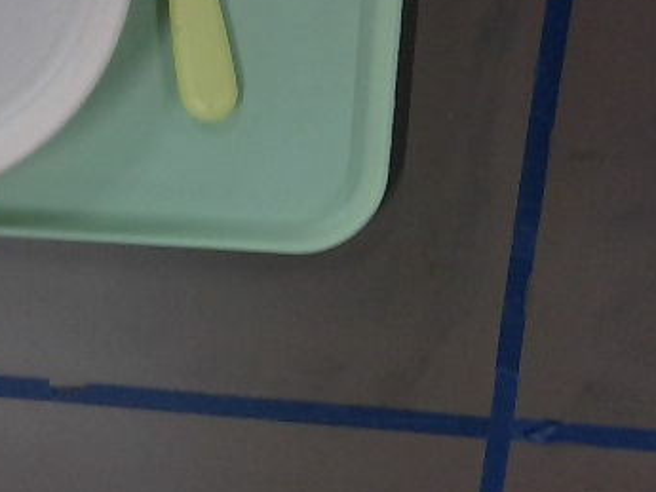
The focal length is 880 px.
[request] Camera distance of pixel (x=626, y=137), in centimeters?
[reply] 35 centimeters
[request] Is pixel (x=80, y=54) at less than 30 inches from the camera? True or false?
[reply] true
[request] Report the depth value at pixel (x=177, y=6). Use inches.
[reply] 13 inches
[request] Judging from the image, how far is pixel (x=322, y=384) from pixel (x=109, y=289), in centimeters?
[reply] 10 centimeters
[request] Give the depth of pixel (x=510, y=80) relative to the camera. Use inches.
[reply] 14 inches
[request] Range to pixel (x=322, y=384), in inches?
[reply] 14 inches
